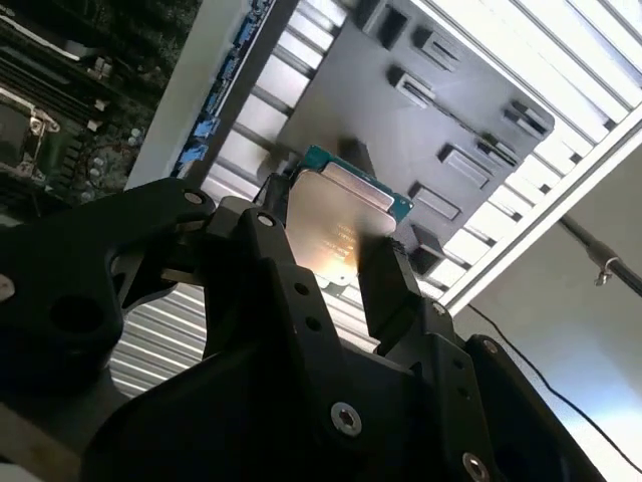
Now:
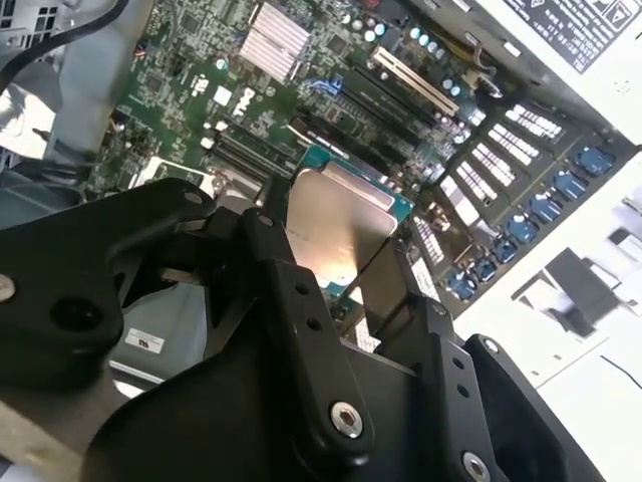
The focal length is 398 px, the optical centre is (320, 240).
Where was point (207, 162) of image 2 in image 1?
out of view
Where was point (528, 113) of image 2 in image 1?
out of view
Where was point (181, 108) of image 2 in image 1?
out of view
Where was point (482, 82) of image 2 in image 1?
out of view
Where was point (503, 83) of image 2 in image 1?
out of view
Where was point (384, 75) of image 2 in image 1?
out of view
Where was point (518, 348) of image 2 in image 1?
hidden
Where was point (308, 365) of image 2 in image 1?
on the gripper
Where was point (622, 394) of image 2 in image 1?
hidden
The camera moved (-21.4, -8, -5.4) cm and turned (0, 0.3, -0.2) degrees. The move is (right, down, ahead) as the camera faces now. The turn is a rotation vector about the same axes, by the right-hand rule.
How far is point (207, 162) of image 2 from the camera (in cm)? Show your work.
Same point in image 1: out of view, so can't triangulate
Depth ≈ 37.3 cm
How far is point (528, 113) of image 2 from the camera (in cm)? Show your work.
Same point in image 1: out of view, so can't triangulate
Depth ≈ 31.4 cm
